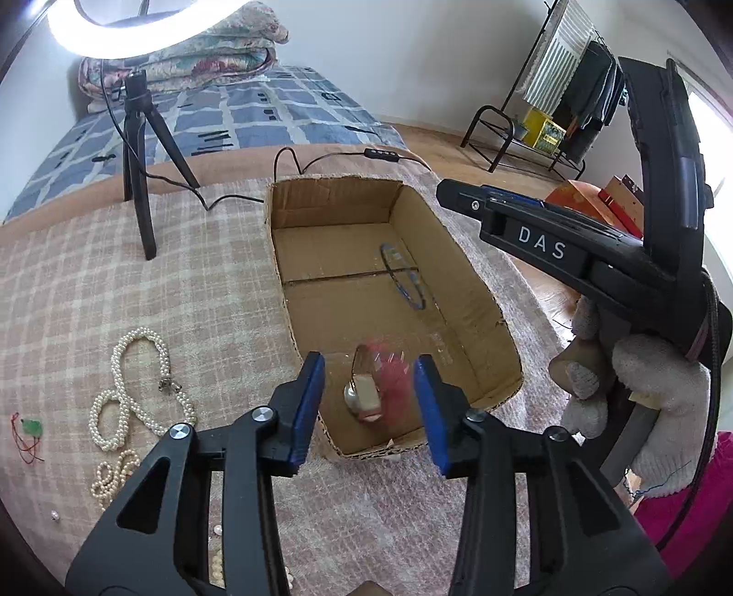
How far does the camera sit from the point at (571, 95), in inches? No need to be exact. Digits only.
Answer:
49
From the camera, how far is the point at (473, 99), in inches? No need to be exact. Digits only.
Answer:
63
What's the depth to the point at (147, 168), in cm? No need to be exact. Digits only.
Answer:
32
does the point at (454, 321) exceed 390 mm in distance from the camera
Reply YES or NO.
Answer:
NO
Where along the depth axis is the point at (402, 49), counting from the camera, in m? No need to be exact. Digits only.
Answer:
1.17
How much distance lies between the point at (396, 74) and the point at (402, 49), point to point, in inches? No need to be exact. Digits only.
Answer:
7
